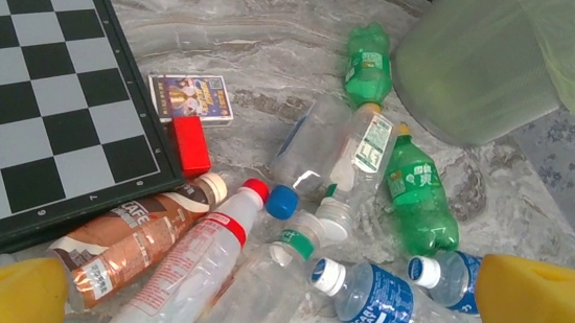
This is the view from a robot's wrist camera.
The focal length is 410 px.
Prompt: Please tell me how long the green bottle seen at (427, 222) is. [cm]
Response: Approximately 13.5 centimetres

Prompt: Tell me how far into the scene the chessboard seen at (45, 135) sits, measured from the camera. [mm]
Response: Approximately 351 millimetres

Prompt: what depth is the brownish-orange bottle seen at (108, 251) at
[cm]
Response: Approximately 30.6 centimetres

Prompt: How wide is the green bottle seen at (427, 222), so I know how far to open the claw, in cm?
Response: Approximately 5.8 centimetres

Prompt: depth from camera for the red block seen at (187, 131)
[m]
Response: Approximately 0.420 metres

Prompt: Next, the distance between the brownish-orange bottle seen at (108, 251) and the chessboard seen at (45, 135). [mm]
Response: Approximately 121 millimetres

